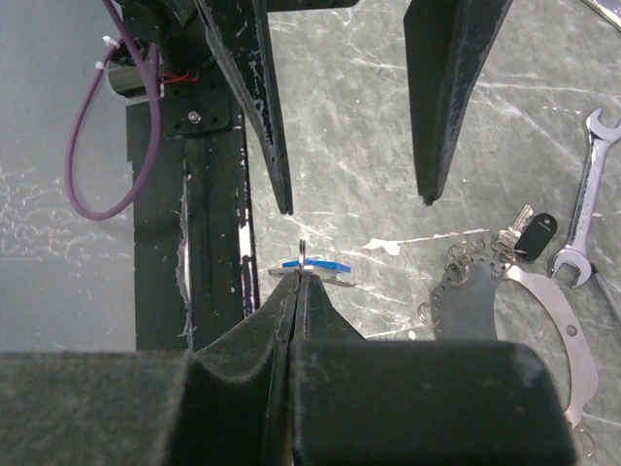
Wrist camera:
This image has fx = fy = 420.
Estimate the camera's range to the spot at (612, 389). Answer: 13.3 inches
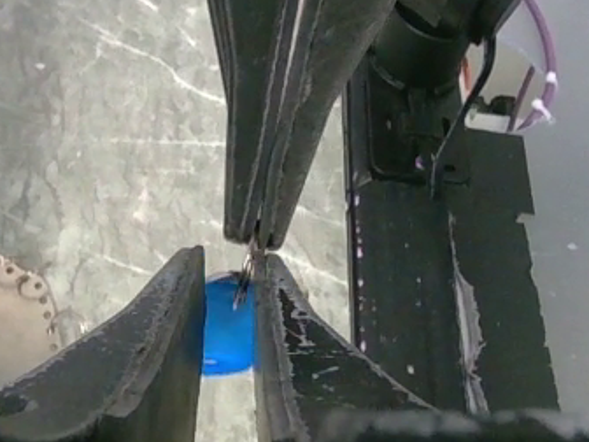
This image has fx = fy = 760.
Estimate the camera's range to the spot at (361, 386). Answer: 3.3 inches
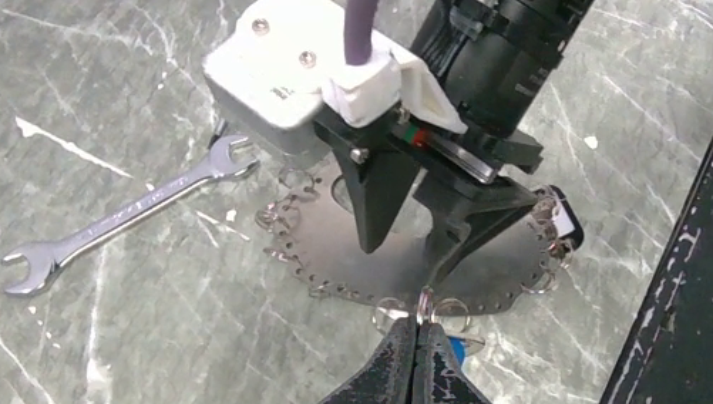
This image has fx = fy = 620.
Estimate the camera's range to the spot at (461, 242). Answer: 12.2 inches
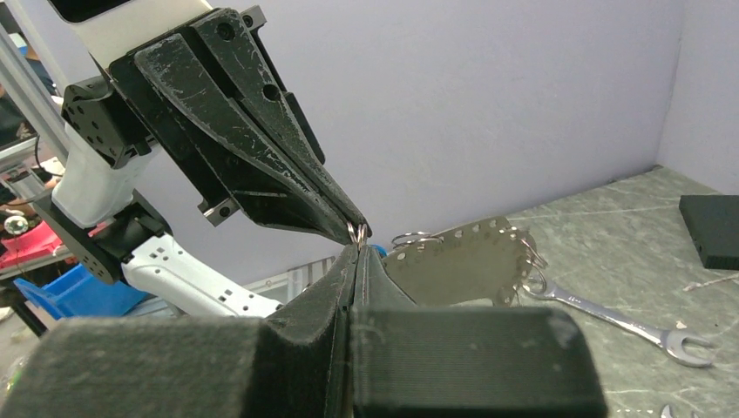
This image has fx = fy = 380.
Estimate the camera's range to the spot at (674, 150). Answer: 29.3 inches
